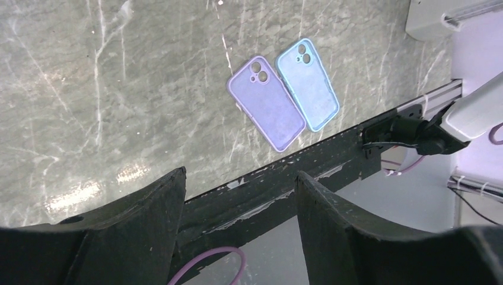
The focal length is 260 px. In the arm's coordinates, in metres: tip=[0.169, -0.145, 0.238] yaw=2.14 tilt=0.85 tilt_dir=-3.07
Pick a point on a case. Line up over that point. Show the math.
Case: at (261, 95)
Where the gripper would land: (165, 131)
Gap right in the picture ≈ 0.146 m
Gap up in the picture ≈ 0.052 m
Picture right, in the arm's axes = (cos(yaw), sin(yaw)) = (cos(2.14), sin(2.14)) = (-0.539, 0.842)
Picture up, in the arm's axes = (-sin(yaw), cos(yaw)) = (-0.842, -0.539)
Move = gap right · picture right + gap up · picture up = 0.146 · (-0.539, 0.842) + 0.052 · (-0.842, -0.539) = (-0.122, 0.095) m
Goal = tip + move = (0.169, -0.145) + (-0.122, 0.095) = (0.047, -0.050) m
Distance to move = √((-0.122)² + 0.095²) = 0.155 m
Already lined up (within 0.02 m)? 0.155 ≥ 0.02, so no
